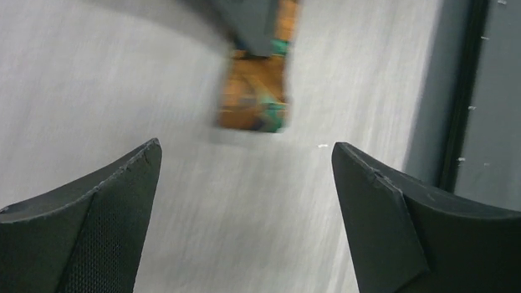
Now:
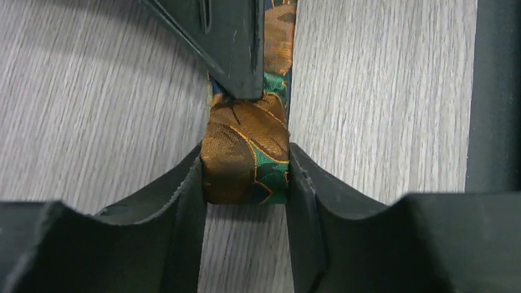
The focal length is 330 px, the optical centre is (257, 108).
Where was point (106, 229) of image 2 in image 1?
on the gripper
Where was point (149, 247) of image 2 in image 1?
on the gripper
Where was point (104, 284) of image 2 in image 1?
on the gripper
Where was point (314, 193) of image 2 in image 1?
on the gripper
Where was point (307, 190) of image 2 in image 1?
on the gripper
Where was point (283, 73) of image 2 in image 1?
moved
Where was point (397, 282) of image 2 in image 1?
on the gripper
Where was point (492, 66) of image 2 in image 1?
[441, 54]
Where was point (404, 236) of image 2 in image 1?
on the gripper
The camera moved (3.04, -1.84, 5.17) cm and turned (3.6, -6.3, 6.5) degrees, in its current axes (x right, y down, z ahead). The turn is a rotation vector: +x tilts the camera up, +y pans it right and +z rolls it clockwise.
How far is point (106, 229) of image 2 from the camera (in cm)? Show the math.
In image 1: it moves with the camera, so can't triangulate
Estimated depth: about 4.3 cm
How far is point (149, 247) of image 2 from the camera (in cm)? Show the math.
In image 1: it moves with the camera, so can't triangulate
Estimated depth: about 5.6 cm
